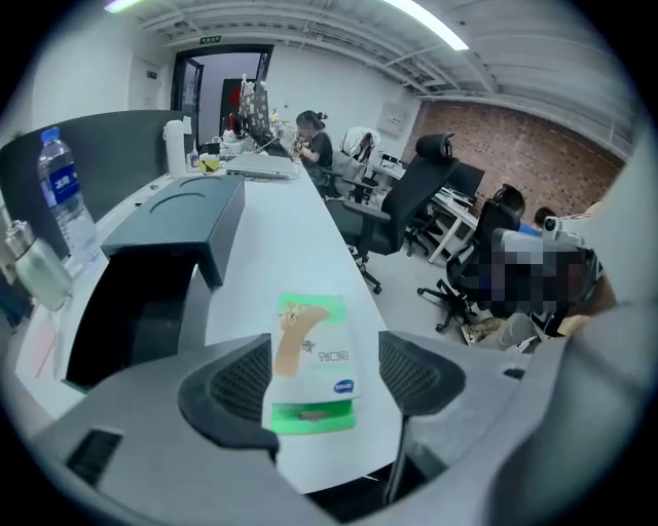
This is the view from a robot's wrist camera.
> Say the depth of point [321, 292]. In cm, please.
around 19.9 centimeters
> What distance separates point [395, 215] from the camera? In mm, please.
around 870 millimeters
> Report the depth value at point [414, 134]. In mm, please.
around 2673 millimeters
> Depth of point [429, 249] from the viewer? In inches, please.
around 83.5 inches
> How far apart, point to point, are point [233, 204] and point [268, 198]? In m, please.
around 0.176 meters
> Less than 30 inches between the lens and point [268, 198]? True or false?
true
